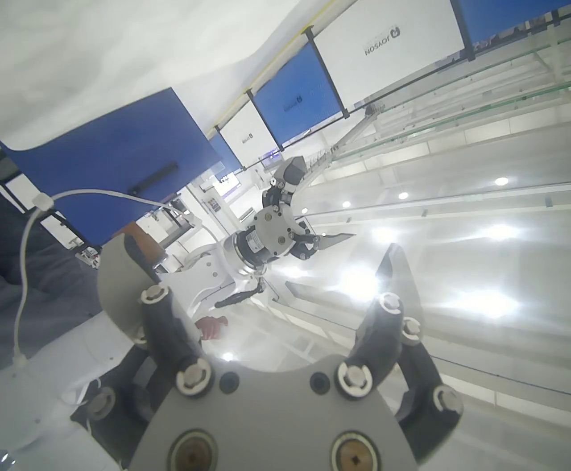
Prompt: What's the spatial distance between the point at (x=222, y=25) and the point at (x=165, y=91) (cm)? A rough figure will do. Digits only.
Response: 26

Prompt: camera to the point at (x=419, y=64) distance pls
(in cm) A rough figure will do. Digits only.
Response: 219

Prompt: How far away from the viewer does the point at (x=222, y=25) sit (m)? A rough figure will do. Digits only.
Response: 0.37

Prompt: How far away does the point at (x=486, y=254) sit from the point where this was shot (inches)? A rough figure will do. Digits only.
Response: 139

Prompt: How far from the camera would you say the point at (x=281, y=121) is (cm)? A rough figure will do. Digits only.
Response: 363

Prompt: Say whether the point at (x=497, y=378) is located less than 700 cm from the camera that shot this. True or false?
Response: true

